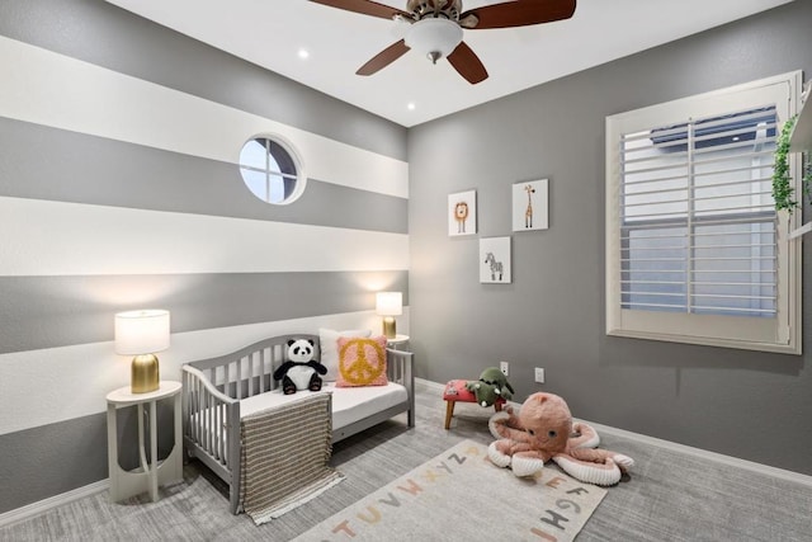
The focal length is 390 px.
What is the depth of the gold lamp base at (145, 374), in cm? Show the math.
Edges: (145, 354), (145, 393)
Actual size: about 22.2 cm
Apparent size = 393 - 354 = 39 px
Depth = focal length * actual size / apparent size = 390 * 22.2 / 39 = 222.0 cm
